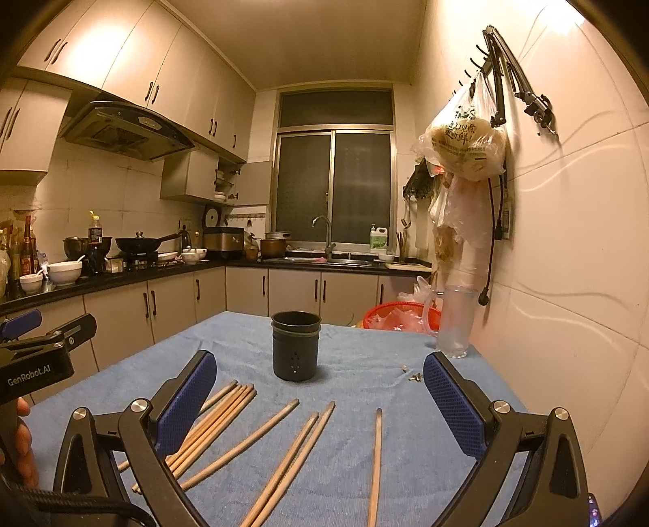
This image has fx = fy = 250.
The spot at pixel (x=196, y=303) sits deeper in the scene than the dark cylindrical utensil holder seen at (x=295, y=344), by 1.1 meters.
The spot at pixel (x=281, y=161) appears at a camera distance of 2.2 meters.
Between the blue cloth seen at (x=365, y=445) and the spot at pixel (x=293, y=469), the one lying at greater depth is the blue cloth seen at (x=365, y=445).
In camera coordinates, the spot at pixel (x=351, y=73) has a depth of 1.7 meters.
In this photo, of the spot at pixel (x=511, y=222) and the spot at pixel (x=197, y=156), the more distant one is the spot at pixel (x=197, y=156).
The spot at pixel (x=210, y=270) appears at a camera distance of 1.6 meters.
